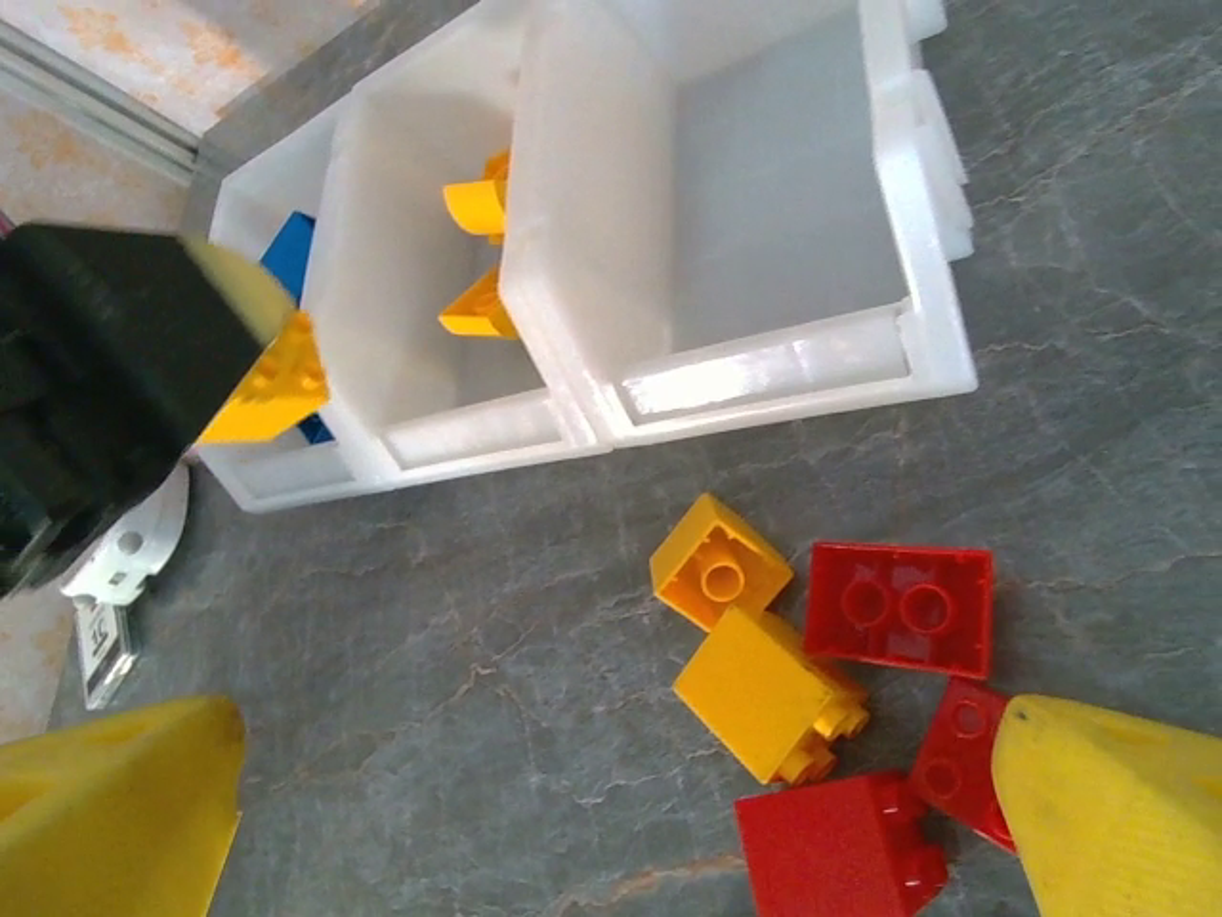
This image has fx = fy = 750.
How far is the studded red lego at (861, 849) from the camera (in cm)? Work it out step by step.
True size ≈ 4.6 cm
Edges: (748, 871), (925, 838)
Size in the image = sqrt((925 - 748)^2 + (871 - 838)^2) = 180 px
Distance = focal length * true size / size in the image = 750 * 4.6 / 180 = 19.2 cm
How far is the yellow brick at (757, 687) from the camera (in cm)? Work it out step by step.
True size ≈ 4.7 cm
Edges: (705, 641), (829, 752)
Size in the image = sqrt((829 - 705)^2 + (752 - 641)^2) = 166 px
Distance = focal length * true size / size in the image = 750 * 4.7 / 166 = 21.2 cm
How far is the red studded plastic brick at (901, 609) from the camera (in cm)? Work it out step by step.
True size ≈ 4.7 cm
Edges: (810, 603), (991, 615)
Size in the image = sqrt((991 - 810)^2 + (615 - 603)^2) = 181 px
Distance = focal length * true size / size in the image = 750 * 4.7 / 181 = 19.5 cm
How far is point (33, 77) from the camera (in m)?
0.638
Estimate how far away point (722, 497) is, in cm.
26.5
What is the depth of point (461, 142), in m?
0.363
